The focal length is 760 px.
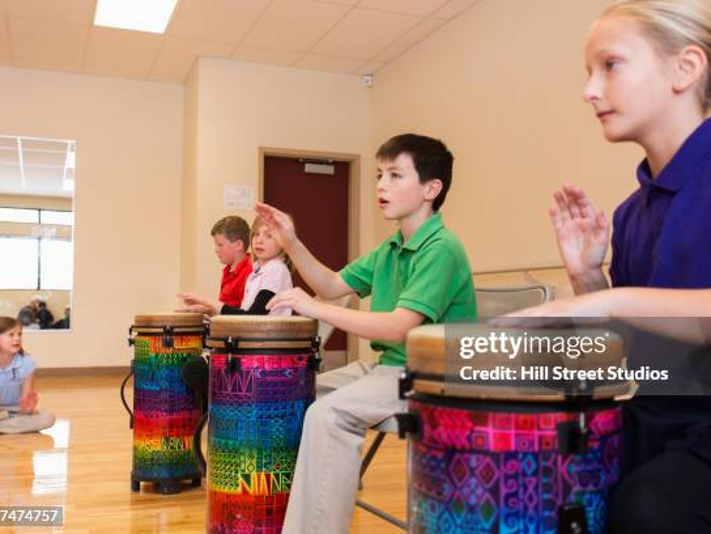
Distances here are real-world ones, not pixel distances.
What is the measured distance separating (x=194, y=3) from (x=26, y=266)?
3.10m

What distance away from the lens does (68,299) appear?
6.92 m

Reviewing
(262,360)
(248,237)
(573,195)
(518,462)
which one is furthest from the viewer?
(248,237)

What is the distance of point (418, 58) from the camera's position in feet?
19.0

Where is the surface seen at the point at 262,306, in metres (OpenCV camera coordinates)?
(-0.35, 0.15, 2.89)

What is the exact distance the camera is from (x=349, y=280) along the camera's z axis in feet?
7.52

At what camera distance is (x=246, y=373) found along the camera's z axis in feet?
6.40

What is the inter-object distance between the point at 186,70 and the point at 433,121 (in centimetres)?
250

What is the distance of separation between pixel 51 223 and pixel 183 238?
1.17 meters

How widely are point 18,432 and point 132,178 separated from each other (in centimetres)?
340

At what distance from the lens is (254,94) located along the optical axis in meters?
6.49

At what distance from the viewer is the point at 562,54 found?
4101 mm

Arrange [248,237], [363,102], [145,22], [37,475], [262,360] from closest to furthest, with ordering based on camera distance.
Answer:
1. [262,360]
2. [37,475]
3. [248,237]
4. [145,22]
5. [363,102]

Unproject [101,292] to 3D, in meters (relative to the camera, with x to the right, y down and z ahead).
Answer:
(-2.32, 0.23, 6.96)

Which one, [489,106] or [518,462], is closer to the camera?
[518,462]

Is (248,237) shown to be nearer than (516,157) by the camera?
Yes

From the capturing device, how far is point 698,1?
3.80 ft

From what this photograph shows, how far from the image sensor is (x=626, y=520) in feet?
3.12

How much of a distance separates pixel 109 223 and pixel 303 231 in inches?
71.4

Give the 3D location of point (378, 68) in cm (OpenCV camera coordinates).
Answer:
(20, -173, 663)

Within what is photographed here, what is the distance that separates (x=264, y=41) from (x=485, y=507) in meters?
5.46

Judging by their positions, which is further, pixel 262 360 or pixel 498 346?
pixel 262 360

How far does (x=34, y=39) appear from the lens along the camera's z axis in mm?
5972
